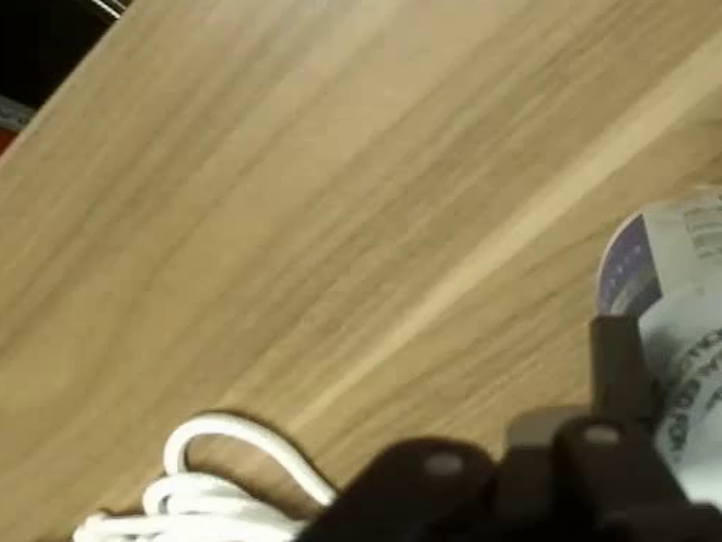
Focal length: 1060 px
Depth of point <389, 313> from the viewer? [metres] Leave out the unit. 0.350
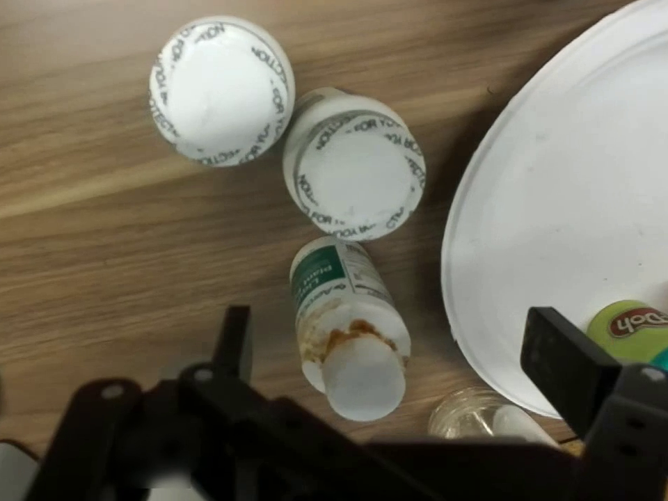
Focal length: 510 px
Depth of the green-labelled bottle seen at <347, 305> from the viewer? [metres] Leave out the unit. 0.183
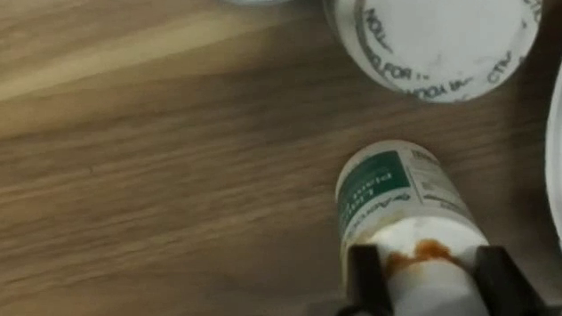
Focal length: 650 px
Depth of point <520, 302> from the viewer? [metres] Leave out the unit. 0.134
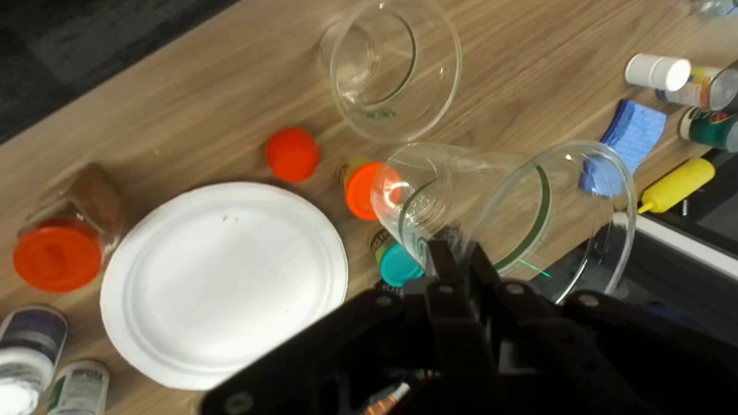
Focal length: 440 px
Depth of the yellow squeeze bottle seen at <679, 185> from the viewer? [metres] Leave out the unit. 0.592
